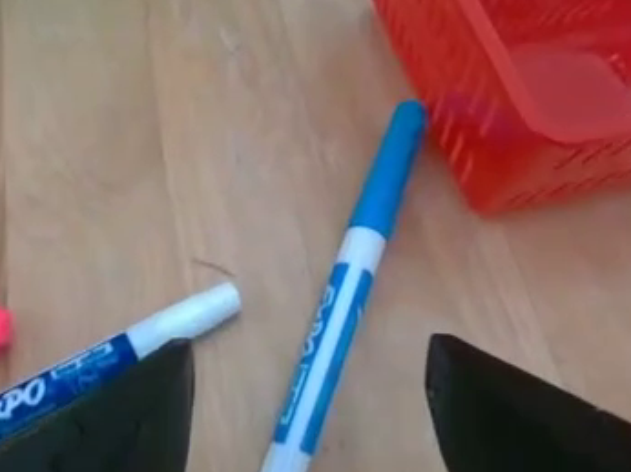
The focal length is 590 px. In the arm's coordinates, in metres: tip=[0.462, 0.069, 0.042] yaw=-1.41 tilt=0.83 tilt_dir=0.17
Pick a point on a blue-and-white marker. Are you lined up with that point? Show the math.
Blue-and-white marker: at (329, 328)
Spot straight below the gripper: (295, 395)
Gap right in the image ≈ 0.009 m
Gap up in the image ≈ 0.016 m
Image right, in the arm's axes = (cos(yaw), sin(yaw)) = (cos(-1.41), sin(-1.41)) = (0.160, -0.987)
Image up, in the arm's axes = (-sin(yaw), cos(yaw)) = (0.987, 0.160)
Move = gap right × image right + gap up × image up = 0.009 × (0.160, -0.987) + 0.016 × (0.987, 0.160) = (0.017, -0.006) m
Target = tip + move = (0.462, 0.069) + (0.017, -0.006) = (0.479, 0.063) m
Distance to move = √(0.017² + (-0.006)²) = 0.018 m
Lined up (within 0.02 m)? 0.018 < 0.02, so yes
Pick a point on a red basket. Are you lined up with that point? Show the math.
Red basket: at (575, 55)
Spot straight below the gripper: (295, 395)
Gap right in the image ≈ 0.094 m
Gap up in the image ≈ 0.110 m
Image right, in the arm's axes = (cos(yaw), sin(yaw)) = (cos(-1.41), sin(-1.41)) = (0.160, -0.987)
Image up, in the arm's axes = (-sin(yaw), cos(yaw)) = (0.987, 0.160)
Move = gap right × image right + gap up × image up = 0.094 × (0.160, -0.987) + 0.110 × (0.987, 0.160) = (0.124, -0.075) m
Target = tip + move = (0.462, 0.069) + (0.124, -0.075) = (0.586, -0.006) m
Distance to move = √(0.124² + (-0.075)²) = 0.145 m
Lined up (within 0.02 m)? 0.145 ≥ 0.02, so no
